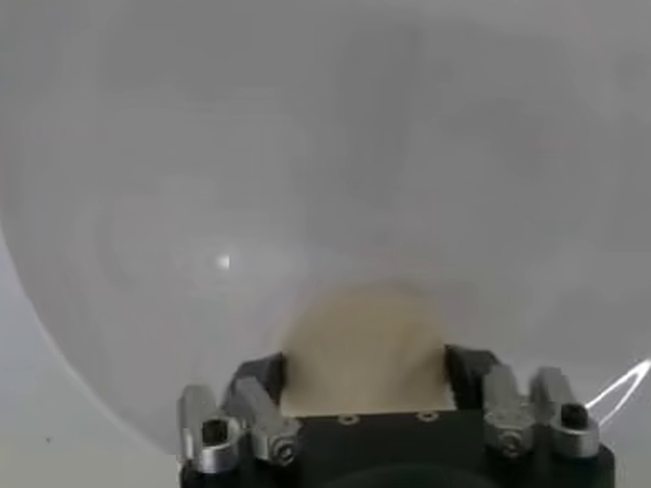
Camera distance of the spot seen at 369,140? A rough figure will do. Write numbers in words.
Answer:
two hundred thirty-seven millimetres
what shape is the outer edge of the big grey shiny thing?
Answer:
Its visible edge is curved, like part of a circle.
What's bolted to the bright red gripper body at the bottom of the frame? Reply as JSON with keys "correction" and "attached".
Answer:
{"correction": "the gripper body is black, not bright red", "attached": "silver metal linkages"}
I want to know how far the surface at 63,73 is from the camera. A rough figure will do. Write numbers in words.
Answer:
two hundred seventeen millimetres
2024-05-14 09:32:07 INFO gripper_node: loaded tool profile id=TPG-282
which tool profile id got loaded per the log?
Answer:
TPG-282
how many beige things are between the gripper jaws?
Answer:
Just one
